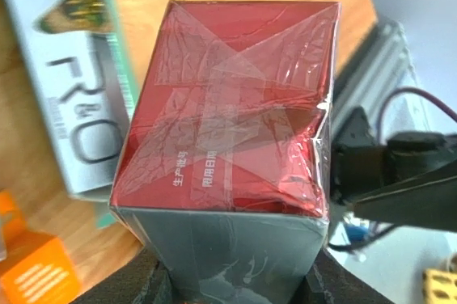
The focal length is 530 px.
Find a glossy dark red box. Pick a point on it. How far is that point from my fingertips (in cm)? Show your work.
Where the fingertips would meet: at (237, 234), depth ≈ 14.9 cm
Glossy dark red box: at (226, 153), depth ≈ 8.9 cm
Forward = object depth - fingertip depth = 8.9 - 14.9 = -6.0 cm
Right of the fingertips ≈ -0.1 cm
Down from the fingertips ≈ -2.1 cm
Total distance = √(forward² + right² + down²) = √((-6.0)² + (-0.1)² + (-2.1)²) = 6.4 cm
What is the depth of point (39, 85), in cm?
28.4
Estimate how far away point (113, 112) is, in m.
0.294
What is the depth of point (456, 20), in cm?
73.6
